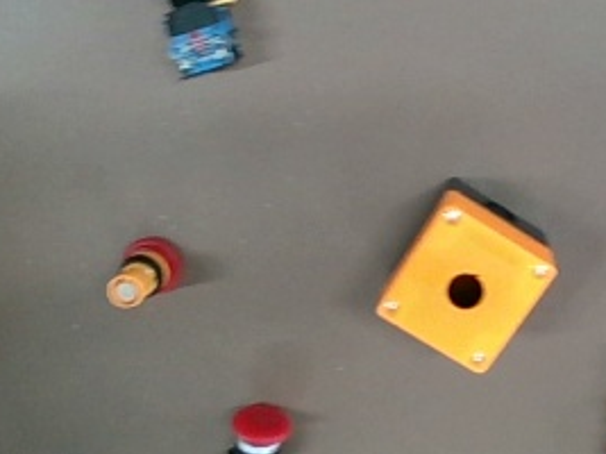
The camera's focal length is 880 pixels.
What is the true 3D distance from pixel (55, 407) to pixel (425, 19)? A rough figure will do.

Approximately 37 centimeters.

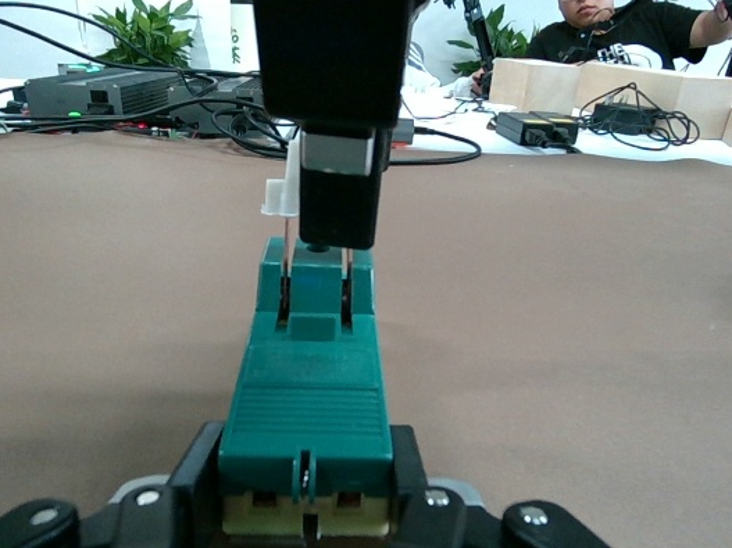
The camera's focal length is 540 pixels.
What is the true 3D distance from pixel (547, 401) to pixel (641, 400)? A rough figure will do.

Approximately 4 centimeters.

